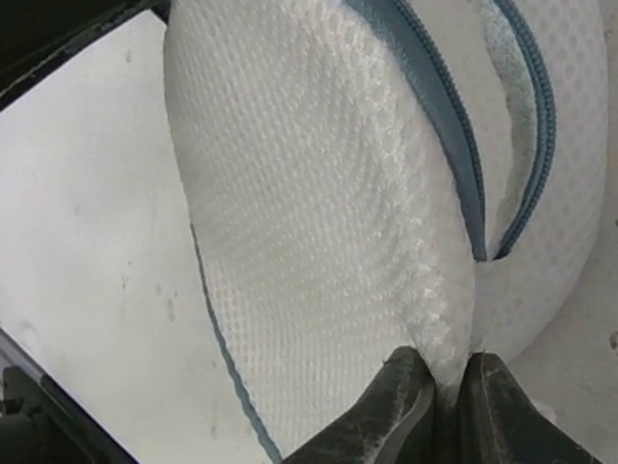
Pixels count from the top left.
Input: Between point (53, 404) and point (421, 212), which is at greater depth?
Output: point (53, 404)
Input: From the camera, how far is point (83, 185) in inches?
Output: 20.0 inches
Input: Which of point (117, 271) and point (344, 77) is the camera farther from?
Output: point (117, 271)
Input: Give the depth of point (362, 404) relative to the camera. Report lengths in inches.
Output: 4.2 inches
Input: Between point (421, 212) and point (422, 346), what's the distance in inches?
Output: 1.0 inches
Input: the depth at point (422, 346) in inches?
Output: 5.2 inches
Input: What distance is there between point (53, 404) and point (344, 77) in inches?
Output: 19.8 inches
